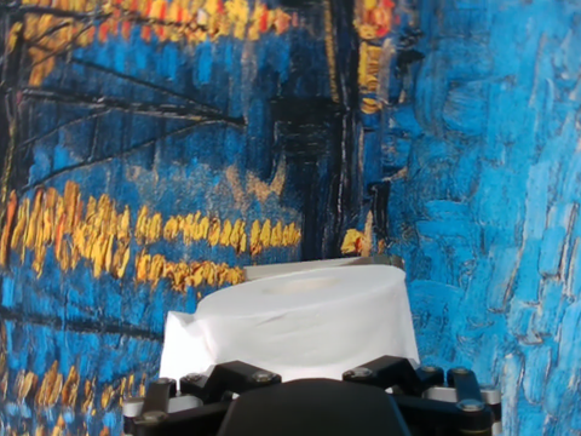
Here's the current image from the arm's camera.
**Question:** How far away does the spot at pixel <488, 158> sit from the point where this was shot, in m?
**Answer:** 0.332 m

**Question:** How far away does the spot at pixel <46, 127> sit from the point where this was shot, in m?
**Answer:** 0.360 m

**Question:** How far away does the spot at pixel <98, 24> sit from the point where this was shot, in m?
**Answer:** 0.350 m

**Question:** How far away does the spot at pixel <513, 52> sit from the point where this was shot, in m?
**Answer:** 0.324 m

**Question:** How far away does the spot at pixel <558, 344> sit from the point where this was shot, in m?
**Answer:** 0.337 m

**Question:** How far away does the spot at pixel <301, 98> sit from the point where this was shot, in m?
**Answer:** 0.340 m

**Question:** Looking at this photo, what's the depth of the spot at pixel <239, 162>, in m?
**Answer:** 0.349 m

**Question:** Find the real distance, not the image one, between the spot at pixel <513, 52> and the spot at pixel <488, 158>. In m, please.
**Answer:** 0.064 m

